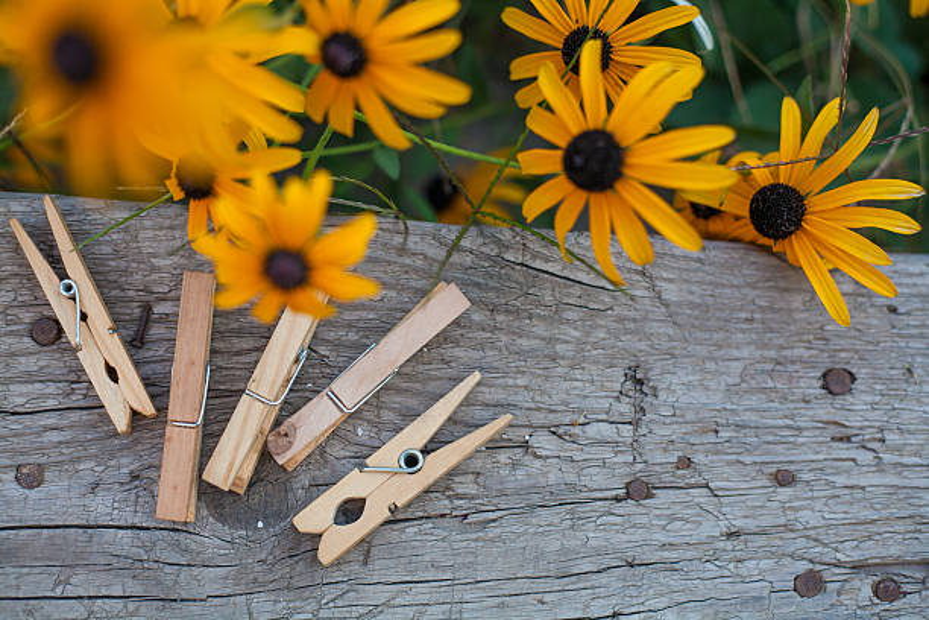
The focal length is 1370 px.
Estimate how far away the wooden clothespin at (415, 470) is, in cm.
41.6
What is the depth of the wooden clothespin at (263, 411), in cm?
41.2
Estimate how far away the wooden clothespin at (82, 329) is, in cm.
41.2
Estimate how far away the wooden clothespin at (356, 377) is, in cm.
42.0
